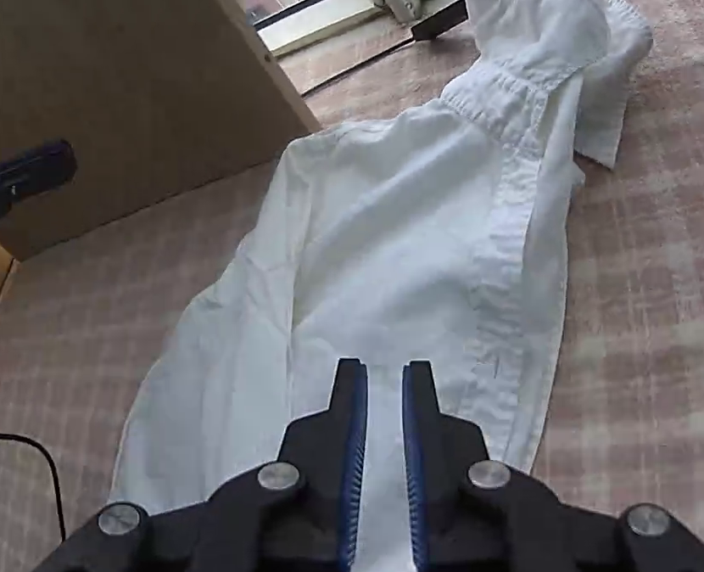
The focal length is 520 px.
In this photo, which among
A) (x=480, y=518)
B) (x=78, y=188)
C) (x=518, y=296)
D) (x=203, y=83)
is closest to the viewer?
(x=480, y=518)

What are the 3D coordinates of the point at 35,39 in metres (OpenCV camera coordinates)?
(-0.268, -0.196, 0.339)

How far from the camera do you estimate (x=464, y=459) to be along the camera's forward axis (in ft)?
0.29

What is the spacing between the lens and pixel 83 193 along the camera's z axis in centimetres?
49.9

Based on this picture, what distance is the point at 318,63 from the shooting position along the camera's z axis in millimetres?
451

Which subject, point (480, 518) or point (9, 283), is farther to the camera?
point (9, 283)

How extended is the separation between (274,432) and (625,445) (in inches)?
6.99

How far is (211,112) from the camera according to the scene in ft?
1.24

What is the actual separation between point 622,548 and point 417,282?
0.20 metres

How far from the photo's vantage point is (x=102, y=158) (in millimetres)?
444

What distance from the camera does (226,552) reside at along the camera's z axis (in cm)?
6.6

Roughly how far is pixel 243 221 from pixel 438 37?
215 millimetres

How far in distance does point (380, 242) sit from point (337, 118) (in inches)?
5.99

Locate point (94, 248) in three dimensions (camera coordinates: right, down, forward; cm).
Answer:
(-29.1, -3.7, 53.7)

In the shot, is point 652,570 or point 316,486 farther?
point 316,486

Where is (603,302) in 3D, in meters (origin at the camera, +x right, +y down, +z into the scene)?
(0.121, 0.010, 0.231)

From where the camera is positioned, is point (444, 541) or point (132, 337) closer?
point (444, 541)

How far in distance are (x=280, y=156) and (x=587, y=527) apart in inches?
14.87

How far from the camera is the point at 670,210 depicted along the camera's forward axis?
22.7 cm

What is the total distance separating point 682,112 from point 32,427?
634 mm

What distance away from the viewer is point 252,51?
32.5cm

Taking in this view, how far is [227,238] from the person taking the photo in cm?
40.7

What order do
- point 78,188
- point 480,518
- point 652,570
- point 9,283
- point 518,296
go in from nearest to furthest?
point 652,570 → point 480,518 → point 518,296 → point 78,188 → point 9,283
